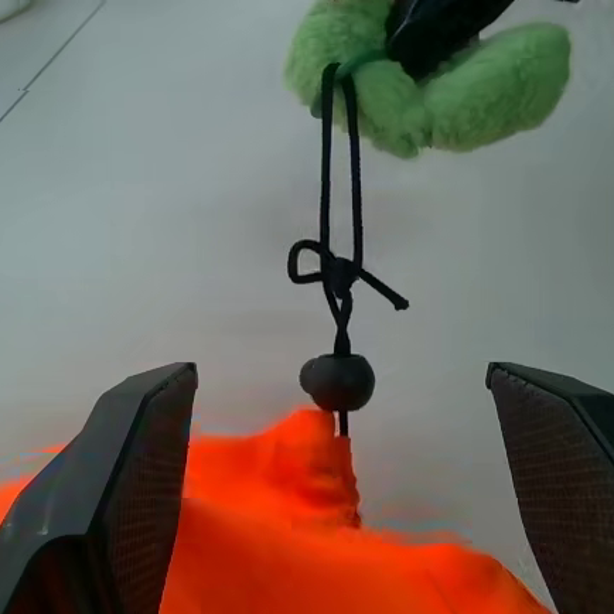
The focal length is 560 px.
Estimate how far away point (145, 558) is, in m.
0.073
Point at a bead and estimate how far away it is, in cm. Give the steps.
Location: (336, 379)
Edge pixels: (300, 384), (374, 384)
Size in the image = 374 − 300 = 74 px
Actual size ≈ 1.8 cm
Distance = focal length × actual size / size in the image = 560 × 1.8 / 74 = 13.6 cm
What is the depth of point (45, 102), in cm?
32.5
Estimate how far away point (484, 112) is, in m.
0.133
